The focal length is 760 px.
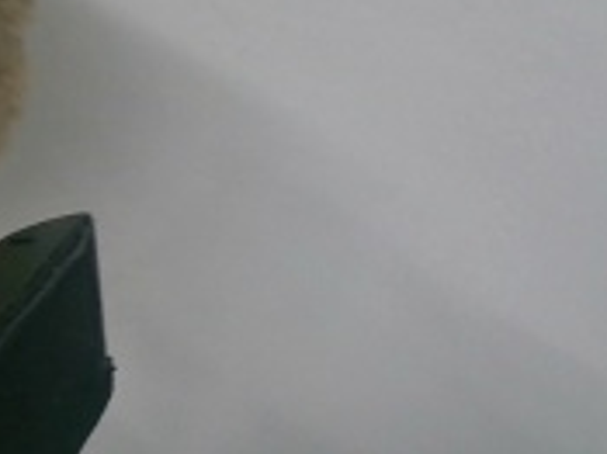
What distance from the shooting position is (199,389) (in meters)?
0.15

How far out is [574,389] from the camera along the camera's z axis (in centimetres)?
16.4

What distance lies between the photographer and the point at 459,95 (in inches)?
8.50

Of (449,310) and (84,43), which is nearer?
(449,310)

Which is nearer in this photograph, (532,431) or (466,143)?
(532,431)

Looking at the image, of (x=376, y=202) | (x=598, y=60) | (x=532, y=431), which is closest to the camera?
(x=532, y=431)

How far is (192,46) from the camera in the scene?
0.21 meters

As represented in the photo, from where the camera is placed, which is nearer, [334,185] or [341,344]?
[341,344]

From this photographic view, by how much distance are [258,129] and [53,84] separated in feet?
0.18

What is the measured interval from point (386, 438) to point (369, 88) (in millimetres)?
101

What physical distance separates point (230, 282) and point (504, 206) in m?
0.07

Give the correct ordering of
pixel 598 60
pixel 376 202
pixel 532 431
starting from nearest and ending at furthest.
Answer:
pixel 532 431 < pixel 376 202 < pixel 598 60

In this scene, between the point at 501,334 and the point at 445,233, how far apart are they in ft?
0.09

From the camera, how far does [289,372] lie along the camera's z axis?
0.514 ft

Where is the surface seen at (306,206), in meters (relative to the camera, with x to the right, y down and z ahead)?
(0.001, -0.005, 0.184)

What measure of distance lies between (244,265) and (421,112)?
7.2 cm

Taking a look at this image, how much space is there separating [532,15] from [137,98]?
133mm

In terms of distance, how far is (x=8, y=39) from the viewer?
117mm

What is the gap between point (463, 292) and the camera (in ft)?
0.57

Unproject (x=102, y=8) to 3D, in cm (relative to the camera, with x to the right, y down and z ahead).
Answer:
(-5.8, -6.3, 21.7)

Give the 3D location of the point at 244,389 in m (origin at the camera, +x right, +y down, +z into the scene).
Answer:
(-0.012, 0.033, 0.153)

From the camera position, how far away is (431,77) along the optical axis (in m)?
0.22

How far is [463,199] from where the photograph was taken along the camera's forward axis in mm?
192
